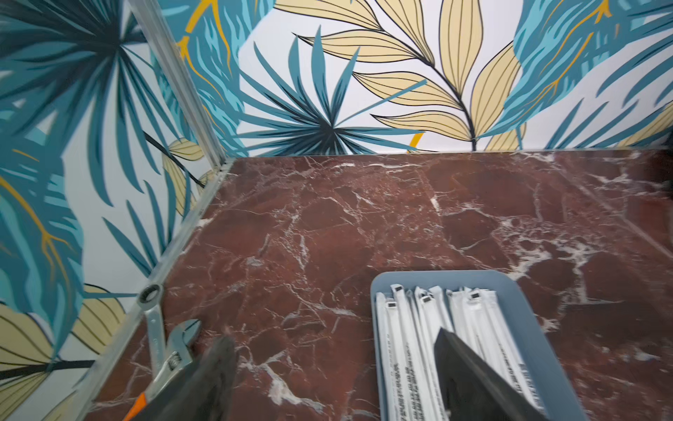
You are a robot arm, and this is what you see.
Prompt: how do i move the hand so it points straight at the shallow grey-blue plastic tray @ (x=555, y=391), left/right and up/down
Measure in metres.
Response: right 0.220 meters, then down 0.171 meters

Prompt: Current distance from fingertips to the wrench @ (x=150, y=295) in metres?
Response: 0.396 meters

Prompt: Determine if the end effector, advanced 0.16 meters along its pointing direction, would still be short of the shallow grey-blue plastic tray. (Y/N)
Response: N

